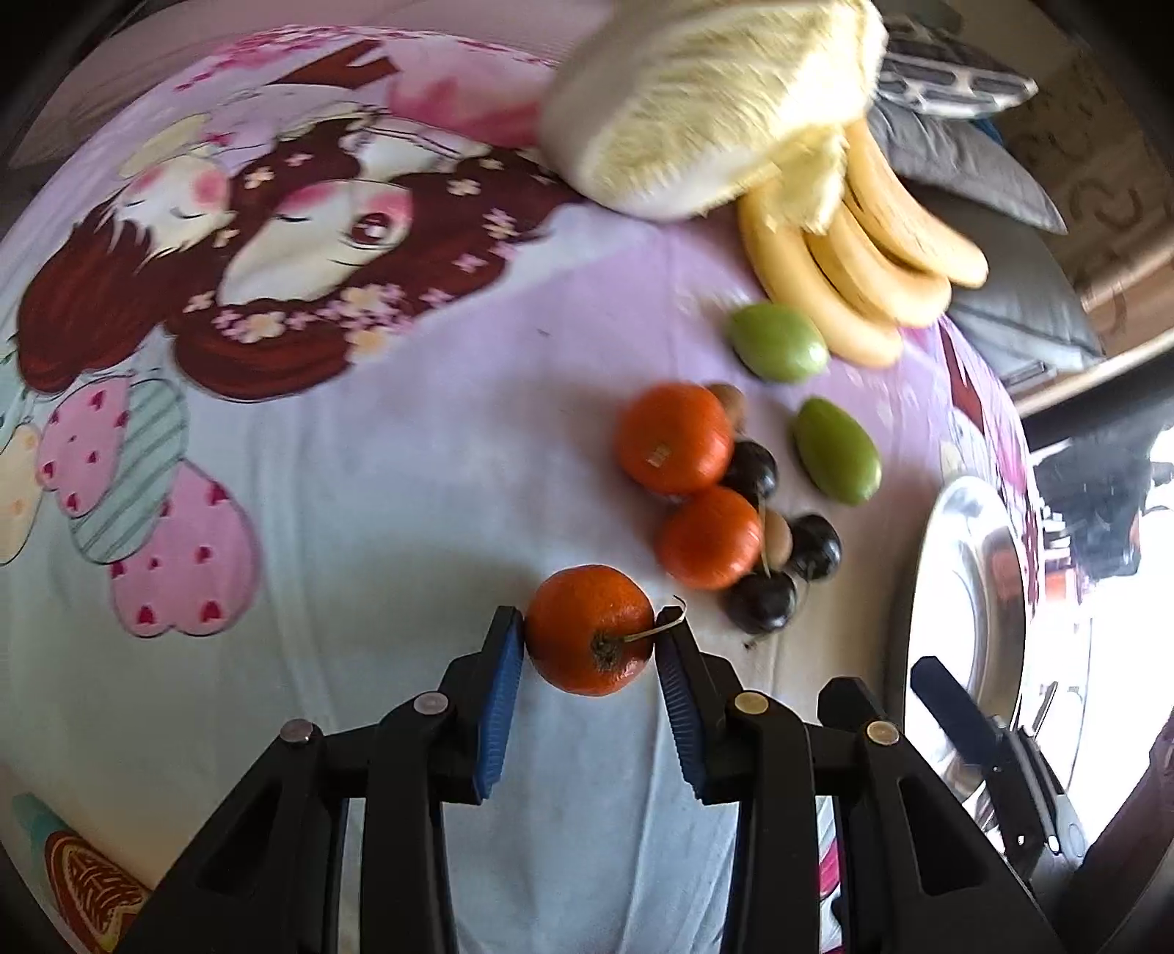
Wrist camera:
Which side edge of the image is the cartoon-print cloth near (323,352) close to, left or right?
left
In photo terms, if a rope tied to the rounder green fruit near (776,343) is pulled rightwards, does the rounder green fruit near (776,343) move toward the centre or away from the centre?
away from the centre
